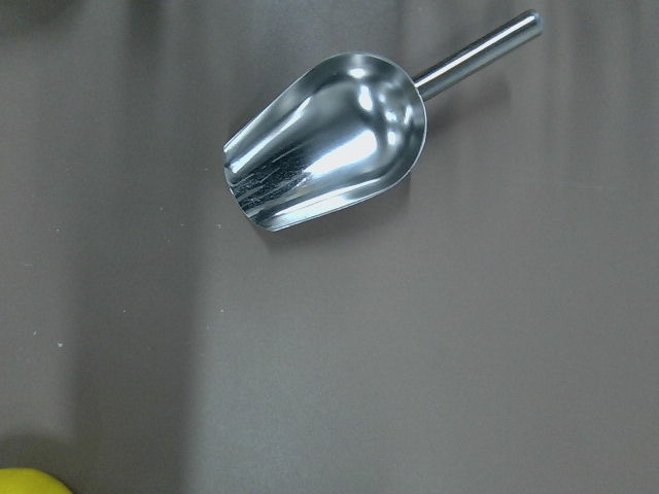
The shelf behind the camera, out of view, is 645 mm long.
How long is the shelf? The shelf is 645 mm long.
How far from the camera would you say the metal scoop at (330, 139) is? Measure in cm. 33.0 centimetres
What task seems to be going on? Possibly reaching for a metal scoop
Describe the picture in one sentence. A shiny metal scoop lies on a plain grey surface, with part of a yellow object at the bottom-left corner.
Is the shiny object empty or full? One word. Empty
